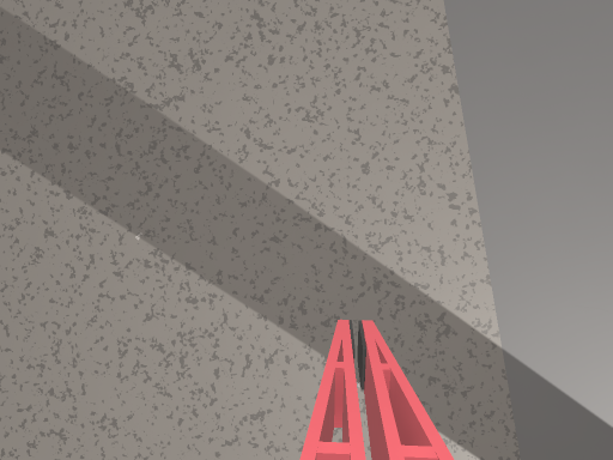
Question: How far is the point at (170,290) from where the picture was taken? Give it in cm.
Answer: 23.3 centimeters

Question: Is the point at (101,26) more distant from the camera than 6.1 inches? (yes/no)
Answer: Yes

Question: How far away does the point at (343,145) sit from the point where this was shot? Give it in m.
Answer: 0.227 meters

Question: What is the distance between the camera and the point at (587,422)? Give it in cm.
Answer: 21.5 centimeters

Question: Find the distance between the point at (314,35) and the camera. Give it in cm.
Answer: 22.9 centimeters

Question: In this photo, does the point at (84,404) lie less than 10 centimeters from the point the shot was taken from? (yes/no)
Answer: No

